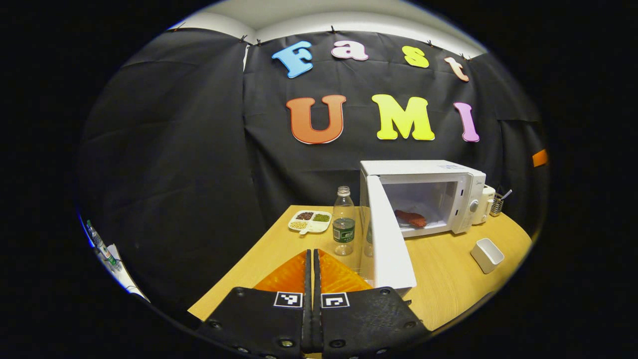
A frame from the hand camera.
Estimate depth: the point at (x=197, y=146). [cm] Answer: 54.2
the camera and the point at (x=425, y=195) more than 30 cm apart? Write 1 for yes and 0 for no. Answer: 1
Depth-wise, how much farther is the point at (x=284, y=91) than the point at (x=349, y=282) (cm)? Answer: 64.2
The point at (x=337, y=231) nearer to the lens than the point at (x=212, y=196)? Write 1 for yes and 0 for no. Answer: 1
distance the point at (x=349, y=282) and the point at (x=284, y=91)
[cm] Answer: 92.4
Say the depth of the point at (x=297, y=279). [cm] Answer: 9.1
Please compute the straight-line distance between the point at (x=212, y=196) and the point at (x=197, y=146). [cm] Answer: 27.0
